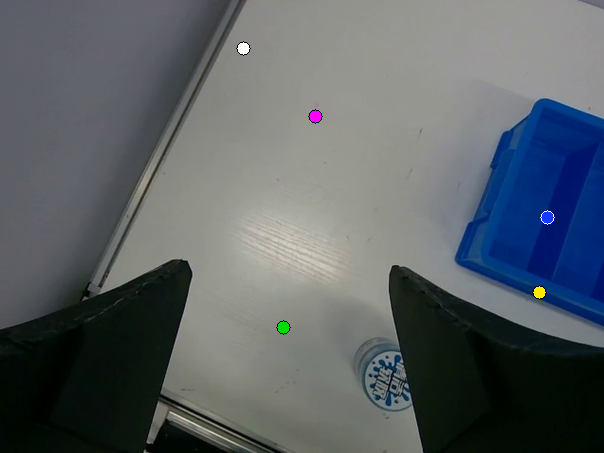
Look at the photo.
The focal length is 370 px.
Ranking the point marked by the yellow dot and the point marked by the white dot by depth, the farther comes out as the point marked by the white dot.
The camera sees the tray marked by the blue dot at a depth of 0.457 m.
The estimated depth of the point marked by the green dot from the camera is 0.459 m.
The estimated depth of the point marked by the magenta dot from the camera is 0.496 m.
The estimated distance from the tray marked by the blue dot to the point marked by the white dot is 0.459 m.
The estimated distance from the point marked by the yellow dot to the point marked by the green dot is 0.304 m.
